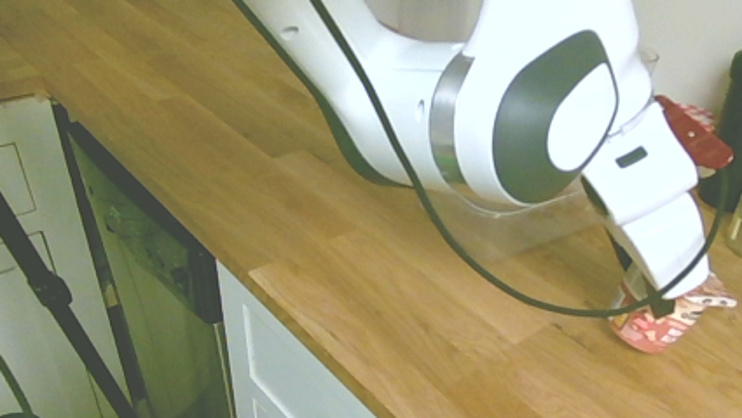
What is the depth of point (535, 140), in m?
0.369
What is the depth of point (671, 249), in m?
0.464
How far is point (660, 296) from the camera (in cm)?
57.5
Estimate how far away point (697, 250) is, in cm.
46.9
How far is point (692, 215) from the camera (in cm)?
45.6
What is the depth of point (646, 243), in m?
0.460
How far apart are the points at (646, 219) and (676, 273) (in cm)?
4.8
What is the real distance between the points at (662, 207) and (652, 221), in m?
0.012
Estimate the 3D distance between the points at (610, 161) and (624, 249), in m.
0.186
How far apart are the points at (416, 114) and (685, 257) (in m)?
0.210
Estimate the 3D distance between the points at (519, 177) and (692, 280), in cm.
17.8
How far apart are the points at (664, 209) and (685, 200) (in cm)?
1.5
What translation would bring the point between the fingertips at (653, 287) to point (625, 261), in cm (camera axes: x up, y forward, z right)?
2.4, 1.2, -2.2
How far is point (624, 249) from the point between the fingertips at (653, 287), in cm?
4.4
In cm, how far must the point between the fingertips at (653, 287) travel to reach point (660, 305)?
4.6
